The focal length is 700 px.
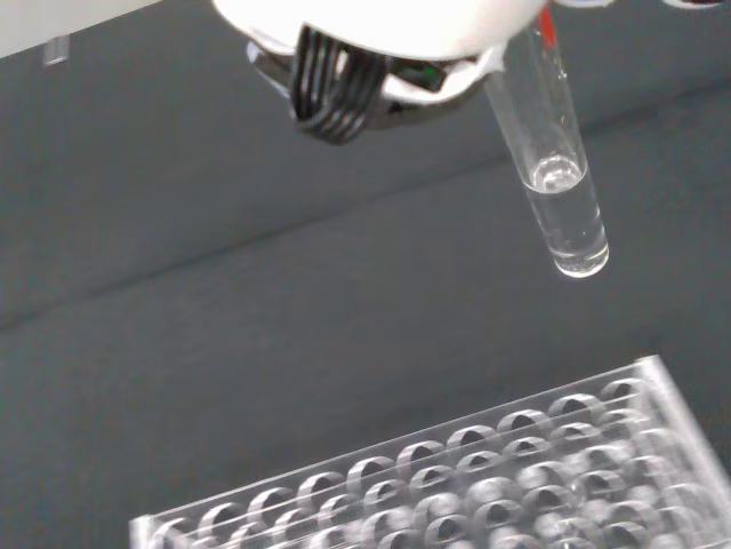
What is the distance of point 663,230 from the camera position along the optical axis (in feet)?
1.42

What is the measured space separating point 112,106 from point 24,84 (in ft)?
0.37

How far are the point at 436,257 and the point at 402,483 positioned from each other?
148mm

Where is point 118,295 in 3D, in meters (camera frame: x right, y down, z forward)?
(-0.175, 0.014, 0.492)

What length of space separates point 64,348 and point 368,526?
24.7cm

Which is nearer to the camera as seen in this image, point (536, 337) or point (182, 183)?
point (536, 337)

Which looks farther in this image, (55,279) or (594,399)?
(55,279)

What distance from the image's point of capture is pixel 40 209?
0.56 metres

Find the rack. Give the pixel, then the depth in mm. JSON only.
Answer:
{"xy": [480, 476], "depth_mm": 369}

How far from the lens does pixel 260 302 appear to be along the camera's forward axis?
0.46 metres

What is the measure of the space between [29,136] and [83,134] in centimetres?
5.4

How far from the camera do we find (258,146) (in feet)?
1.79

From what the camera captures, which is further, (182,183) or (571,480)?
(182,183)

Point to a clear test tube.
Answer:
(551,160)

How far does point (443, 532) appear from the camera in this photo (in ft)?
1.17

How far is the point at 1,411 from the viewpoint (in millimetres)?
458

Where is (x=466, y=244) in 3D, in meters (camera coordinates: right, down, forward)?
(0.064, -0.021, 0.456)

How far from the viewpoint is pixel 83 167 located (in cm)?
57.3

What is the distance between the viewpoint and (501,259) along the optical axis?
0.44 meters
